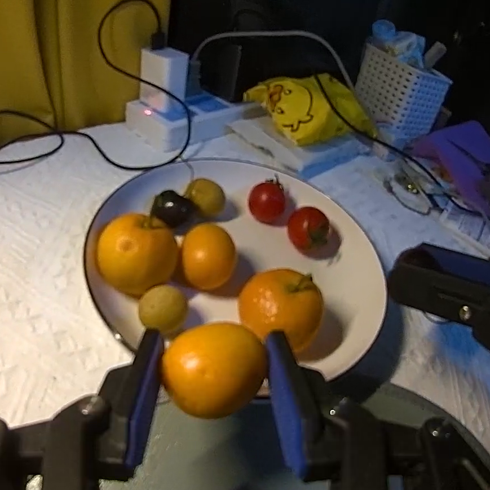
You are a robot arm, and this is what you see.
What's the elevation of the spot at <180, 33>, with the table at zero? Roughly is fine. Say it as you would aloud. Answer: eight centimetres
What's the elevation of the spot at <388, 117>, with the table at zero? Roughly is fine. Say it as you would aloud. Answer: four centimetres
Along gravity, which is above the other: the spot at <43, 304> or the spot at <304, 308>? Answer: the spot at <304, 308>
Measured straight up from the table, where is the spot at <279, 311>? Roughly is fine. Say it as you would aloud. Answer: four centimetres
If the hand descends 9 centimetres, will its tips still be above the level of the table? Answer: no
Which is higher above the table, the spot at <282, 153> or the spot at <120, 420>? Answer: the spot at <120, 420>
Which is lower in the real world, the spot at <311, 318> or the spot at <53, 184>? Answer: the spot at <53, 184>
